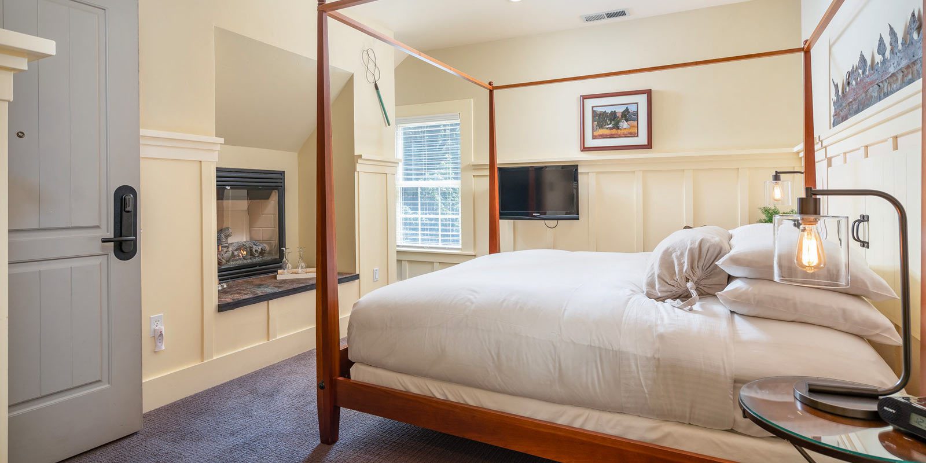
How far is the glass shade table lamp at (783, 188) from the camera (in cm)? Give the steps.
Opposite edges: (765, 205), (804, 172)
True span ≈ 31.5 cm
Span in the image = √((804 − 765)² + (205 − 172)²) = 51 px
Focal length ≈ 490 px
Depth = focal length × true span / span in the image = 490 × 31.5 / 51 = 302.6 cm
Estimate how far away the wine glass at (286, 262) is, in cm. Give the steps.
Opposite edges: (288, 248), (285, 274)
True span ≈ 20.2 cm
Span in the image = √((288 − 285)² + (274 − 248)²) = 26 px
Depth = focal length × true span / span in the image = 490 × 20.2 / 26 = 380.7 cm
